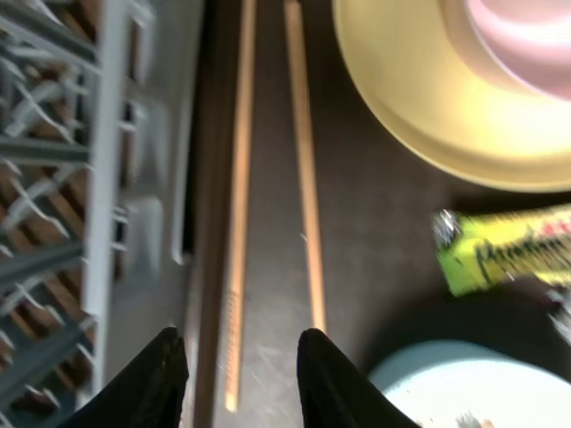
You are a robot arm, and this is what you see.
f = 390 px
[request] How far ahead of the fingertips, along the gripper's axis, is the dish rack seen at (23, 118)?
[reply] 14.4 cm along the approach axis.
[request] How far ahead of the fingertips, along the gripper's axis, is the yellow plate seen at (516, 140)?
[reply] 11.6 cm along the approach axis.
[request] What planar nudge makes the fingers point straight at the yellow plate?
[reply] Just 13.9 cm right and 2.2 cm up.
[request] lateral delta fingertips to the dish rack
[reply] Approximately 11.8 cm left.
[request] Looking at the wrist feed, should the fingers be moved up or down to point at the dish rack?
[reply] Go up to aim at the dish rack.
